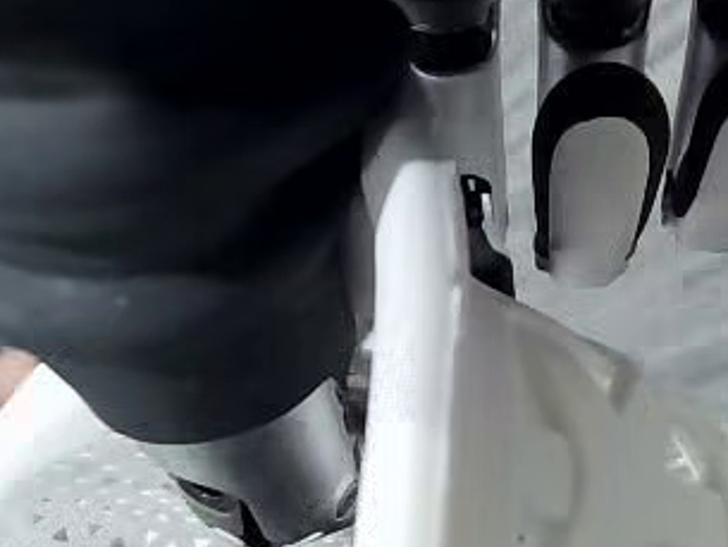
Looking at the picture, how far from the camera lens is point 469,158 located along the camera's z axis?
0.11 m

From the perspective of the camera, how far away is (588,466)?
2.73 inches

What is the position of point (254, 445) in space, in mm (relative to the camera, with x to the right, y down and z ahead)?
(-13, 21, 88)

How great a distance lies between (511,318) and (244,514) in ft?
0.17

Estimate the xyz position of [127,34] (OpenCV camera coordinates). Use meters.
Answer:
(-0.015, -0.015, 0.051)

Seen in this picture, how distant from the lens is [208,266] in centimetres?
6.3

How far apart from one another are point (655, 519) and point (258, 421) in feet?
0.15

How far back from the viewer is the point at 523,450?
6.5 cm

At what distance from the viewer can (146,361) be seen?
0.235 ft

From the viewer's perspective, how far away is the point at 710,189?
115 mm

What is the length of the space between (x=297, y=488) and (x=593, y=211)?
67 millimetres

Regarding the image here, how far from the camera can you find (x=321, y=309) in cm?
7.7

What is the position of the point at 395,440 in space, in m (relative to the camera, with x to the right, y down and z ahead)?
(0.003, 0.014, 0.059)

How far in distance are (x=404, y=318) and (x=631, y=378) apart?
0.112 ft

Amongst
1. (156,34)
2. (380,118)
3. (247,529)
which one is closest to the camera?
(156,34)

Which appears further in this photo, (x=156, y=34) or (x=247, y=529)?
(x=247, y=529)

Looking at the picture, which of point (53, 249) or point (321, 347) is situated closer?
point (53, 249)

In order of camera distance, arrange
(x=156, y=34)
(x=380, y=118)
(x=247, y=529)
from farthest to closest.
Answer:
1. (x=247, y=529)
2. (x=380, y=118)
3. (x=156, y=34)

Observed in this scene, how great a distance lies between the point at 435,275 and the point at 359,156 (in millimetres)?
14

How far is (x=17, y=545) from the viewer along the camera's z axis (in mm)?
254

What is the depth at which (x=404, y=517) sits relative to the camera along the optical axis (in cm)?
5.6

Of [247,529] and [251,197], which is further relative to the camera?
[247,529]

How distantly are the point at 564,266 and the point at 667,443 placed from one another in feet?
0.19
